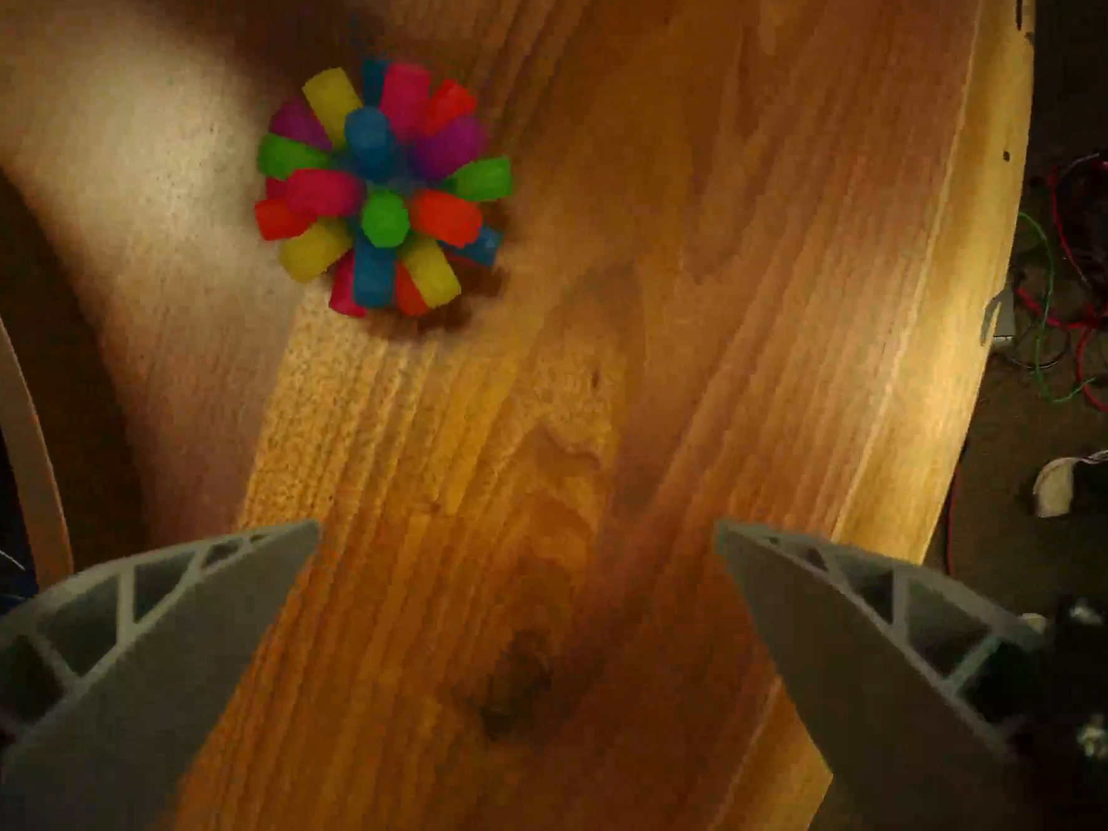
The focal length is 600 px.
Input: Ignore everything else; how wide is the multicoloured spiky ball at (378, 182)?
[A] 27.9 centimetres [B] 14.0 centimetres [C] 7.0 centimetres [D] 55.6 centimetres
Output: [C]
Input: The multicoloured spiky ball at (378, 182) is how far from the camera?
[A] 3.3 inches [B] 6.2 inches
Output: [B]
